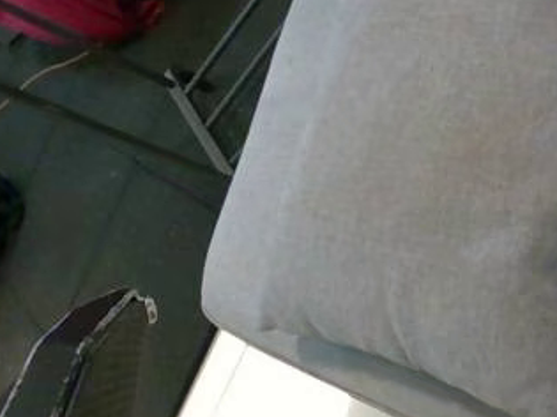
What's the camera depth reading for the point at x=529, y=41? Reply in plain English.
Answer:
The point at x=529, y=41 lies at roughly 49.2 centimetres from the camera.
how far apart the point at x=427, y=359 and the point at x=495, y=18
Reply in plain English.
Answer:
The estimated distance from the point at x=495, y=18 to the point at x=427, y=359 is 24.3 centimetres.
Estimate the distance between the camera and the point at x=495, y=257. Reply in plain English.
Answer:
The camera sees the point at x=495, y=257 at a depth of 47.1 centimetres.
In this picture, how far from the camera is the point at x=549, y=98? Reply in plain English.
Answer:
The depth at the point at x=549, y=98 is 47.8 centimetres.
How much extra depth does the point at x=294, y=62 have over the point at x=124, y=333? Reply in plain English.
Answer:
The extra depth of the point at x=294, y=62 over the point at x=124, y=333 is 72.7 centimetres.
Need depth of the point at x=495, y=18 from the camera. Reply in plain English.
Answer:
The range from the camera to the point at x=495, y=18 is 51.0 centimetres.
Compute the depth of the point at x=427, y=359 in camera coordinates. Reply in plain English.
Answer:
Seen from the camera, the point at x=427, y=359 lies at a depth of 50.8 centimetres.
